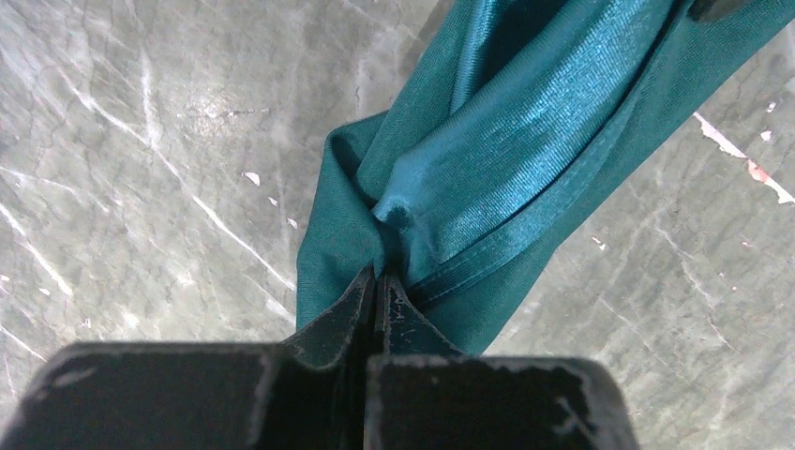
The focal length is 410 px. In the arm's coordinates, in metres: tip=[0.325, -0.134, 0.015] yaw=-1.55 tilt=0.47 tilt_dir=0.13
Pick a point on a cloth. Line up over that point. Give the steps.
Cloth: at (556, 84)
Going straight down, the gripper lands at: (381, 265)
Gap right in the picture ≈ 0.046 m
Gap up in the picture ≈ 0.069 m
Picture right, in the arm's axes = (cos(yaw), sin(yaw)) = (cos(-1.55), sin(-1.55)) = (0.021, -1.000)
Picture up, in the arm's axes = (-sin(yaw), cos(yaw)) = (1.000, 0.021)
Move = gap right * picture right + gap up * picture up = 0.046 * (0.021, -1.000) + 0.069 * (1.000, 0.021) = (0.070, -0.045) m
New position = tip + move = (0.325, -0.134) + (0.070, -0.045) = (0.395, -0.179) m
Length of the move = sqrt(0.070^2 + (-0.045)^2) = 0.083 m
Lined up to begin with (within 0.02 m)? 0.083 >= 0.02, so no
